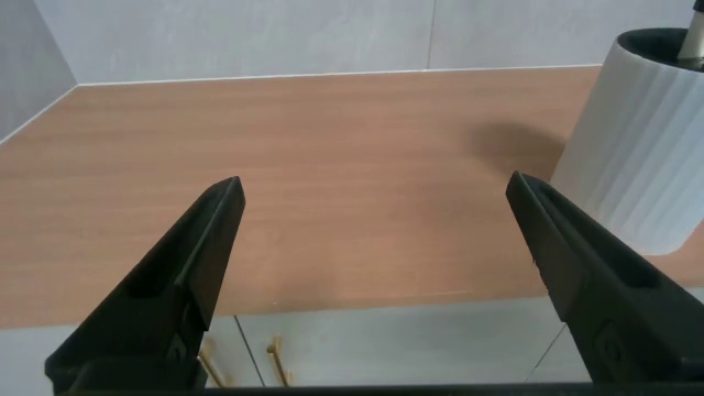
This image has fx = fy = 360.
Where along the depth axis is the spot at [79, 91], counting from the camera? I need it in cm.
75.0 centimetres.
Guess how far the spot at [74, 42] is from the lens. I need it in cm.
72.0 centimetres.
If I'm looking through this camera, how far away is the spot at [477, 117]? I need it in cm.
65.6 centimetres.
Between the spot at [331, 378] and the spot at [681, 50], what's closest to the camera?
The spot at [681, 50].
